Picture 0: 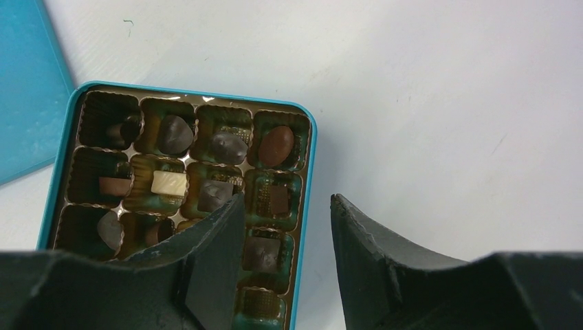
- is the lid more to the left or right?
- Left
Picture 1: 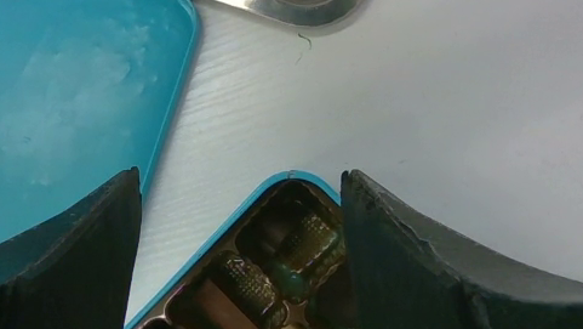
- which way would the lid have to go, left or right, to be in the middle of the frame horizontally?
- Right
